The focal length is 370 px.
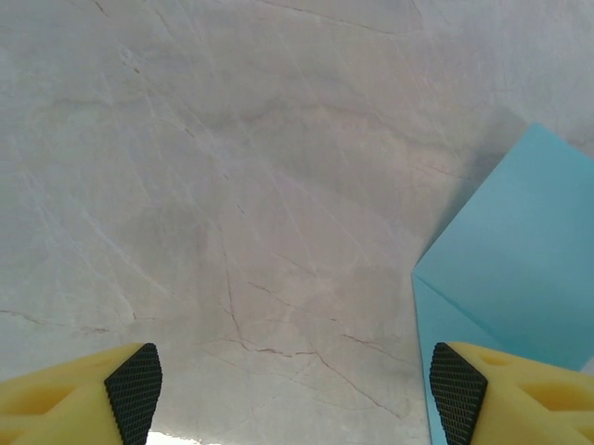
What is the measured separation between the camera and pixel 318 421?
17.2 cm

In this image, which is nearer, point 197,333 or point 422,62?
point 197,333

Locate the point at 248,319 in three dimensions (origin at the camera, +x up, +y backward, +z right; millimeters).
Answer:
(-43, -162, -19)

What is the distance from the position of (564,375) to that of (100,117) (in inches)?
6.55

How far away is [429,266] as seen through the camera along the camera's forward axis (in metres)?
0.19

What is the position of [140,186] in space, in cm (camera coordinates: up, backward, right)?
(1.5, -14.9, -6.2)

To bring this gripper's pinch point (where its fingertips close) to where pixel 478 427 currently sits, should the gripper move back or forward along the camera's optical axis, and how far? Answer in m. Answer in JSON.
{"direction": "back", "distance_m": 0.021}

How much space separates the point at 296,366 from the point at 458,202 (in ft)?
0.40

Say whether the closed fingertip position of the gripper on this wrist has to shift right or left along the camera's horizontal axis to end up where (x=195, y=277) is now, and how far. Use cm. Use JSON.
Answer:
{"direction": "left", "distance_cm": 4.2}

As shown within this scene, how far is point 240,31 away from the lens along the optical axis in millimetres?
163

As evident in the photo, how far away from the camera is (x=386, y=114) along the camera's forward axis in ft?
0.61

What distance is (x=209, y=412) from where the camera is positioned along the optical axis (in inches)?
6.15

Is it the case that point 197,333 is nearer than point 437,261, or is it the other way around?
point 197,333

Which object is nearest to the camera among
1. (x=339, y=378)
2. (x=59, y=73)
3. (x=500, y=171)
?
(x=59, y=73)

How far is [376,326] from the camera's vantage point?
182mm

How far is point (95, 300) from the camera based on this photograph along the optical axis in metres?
0.14

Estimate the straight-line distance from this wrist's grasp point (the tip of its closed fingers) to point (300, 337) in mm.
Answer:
79

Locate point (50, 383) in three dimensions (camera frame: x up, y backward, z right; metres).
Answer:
(-0.031, -0.069, -0.046)

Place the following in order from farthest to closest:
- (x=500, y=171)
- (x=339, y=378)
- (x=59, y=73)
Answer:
(x=500, y=171) → (x=339, y=378) → (x=59, y=73)

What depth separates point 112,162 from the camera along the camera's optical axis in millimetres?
146

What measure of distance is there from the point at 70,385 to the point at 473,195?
197mm

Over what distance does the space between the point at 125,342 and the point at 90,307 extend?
0.02 metres

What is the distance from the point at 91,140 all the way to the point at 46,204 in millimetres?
30

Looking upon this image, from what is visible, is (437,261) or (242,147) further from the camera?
(437,261)

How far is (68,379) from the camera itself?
0.07 m

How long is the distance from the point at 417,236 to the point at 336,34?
0.359ft

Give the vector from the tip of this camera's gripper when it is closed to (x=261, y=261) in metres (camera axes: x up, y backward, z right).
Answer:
(0.018, -0.072, -0.014)
